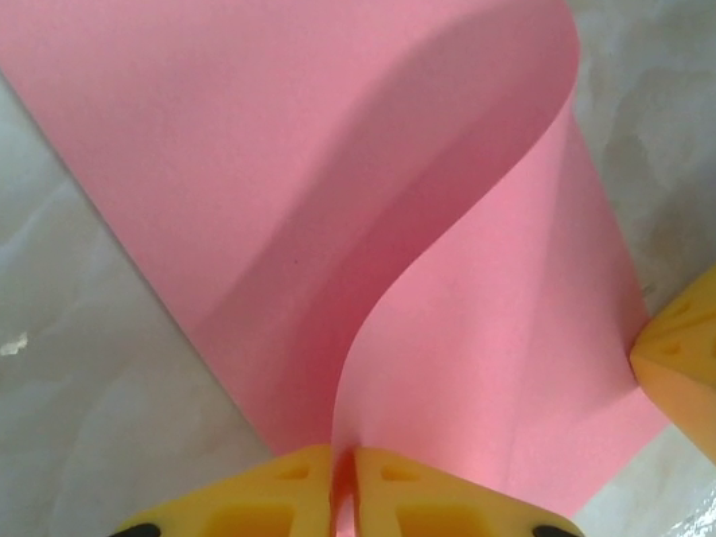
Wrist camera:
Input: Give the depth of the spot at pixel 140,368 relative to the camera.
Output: Approximately 9.3 centimetres.
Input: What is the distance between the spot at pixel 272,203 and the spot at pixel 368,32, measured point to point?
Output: Estimated: 3.8 centimetres.
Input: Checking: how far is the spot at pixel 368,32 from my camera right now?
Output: Depth: 10.2 centimetres.
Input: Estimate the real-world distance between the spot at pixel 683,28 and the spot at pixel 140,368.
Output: Straight line: 14.7 centimetres.
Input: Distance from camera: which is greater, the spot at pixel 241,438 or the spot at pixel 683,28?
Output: The spot at pixel 683,28, it's more distant.
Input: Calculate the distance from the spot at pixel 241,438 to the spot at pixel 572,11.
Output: The distance is about 11.6 centimetres.
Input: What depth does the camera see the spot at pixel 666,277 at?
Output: It's about 13.9 centimetres away.
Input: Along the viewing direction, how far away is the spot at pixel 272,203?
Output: I'd say 9.8 centimetres.
